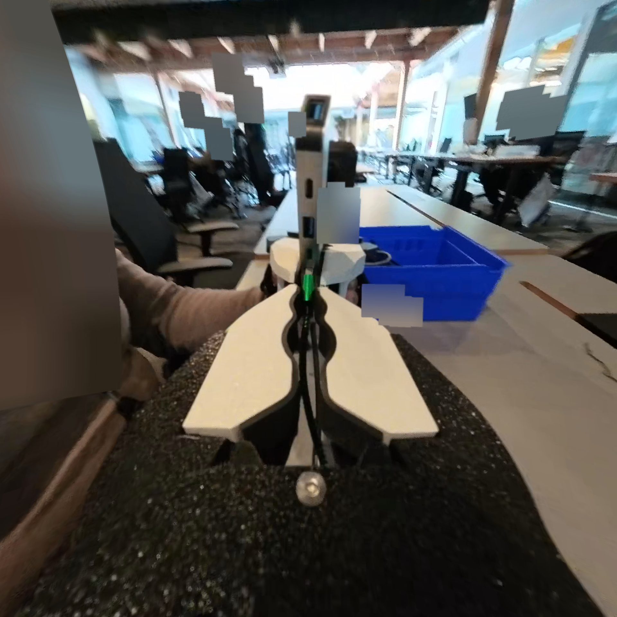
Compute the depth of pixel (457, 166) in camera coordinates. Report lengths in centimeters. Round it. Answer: 320 cm.
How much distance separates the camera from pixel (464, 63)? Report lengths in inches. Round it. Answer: 187 in.
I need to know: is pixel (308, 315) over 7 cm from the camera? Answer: Yes.
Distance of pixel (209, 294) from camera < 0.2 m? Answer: No.
